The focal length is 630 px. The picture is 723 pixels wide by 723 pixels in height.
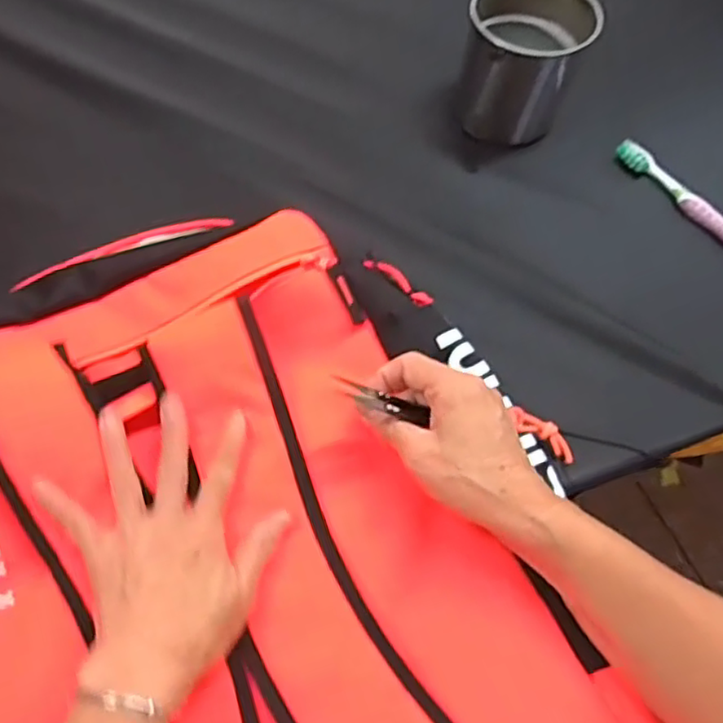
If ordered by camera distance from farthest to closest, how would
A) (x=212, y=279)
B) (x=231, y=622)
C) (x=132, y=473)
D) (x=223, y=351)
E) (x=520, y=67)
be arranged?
(x=520, y=67) > (x=212, y=279) > (x=223, y=351) > (x=132, y=473) > (x=231, y=622)

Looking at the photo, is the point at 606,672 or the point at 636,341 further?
the point at 636,341

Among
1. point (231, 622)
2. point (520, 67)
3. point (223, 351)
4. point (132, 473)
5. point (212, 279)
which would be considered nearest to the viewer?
point (231, 622)

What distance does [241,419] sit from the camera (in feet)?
1.325

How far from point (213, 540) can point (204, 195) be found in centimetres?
34.4

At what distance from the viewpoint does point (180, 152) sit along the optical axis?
22.49 inches

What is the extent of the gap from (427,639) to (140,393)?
23.5 centimetres

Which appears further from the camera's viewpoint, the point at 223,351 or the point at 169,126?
the point at 169,126

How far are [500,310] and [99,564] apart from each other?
1.157 ft

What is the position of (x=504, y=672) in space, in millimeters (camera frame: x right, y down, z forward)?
(78, 175, 349)

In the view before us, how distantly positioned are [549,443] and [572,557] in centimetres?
11.8

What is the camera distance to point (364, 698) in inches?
13.49

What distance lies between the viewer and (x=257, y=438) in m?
0.405

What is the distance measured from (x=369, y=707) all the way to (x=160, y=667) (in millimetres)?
122

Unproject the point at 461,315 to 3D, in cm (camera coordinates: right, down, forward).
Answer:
(7.6, -3.4, 52.2)

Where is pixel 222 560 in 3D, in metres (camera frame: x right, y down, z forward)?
(-0.083, 0.117, 0.350)

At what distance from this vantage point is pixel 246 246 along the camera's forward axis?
46.2cm

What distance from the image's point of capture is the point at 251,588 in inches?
13.69

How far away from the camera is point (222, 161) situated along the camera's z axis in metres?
0.566

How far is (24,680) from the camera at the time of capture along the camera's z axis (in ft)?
1.021

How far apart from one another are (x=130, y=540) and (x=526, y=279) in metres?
0.367

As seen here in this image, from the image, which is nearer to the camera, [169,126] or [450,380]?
[450,380]

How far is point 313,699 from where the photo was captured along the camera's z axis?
0.341m
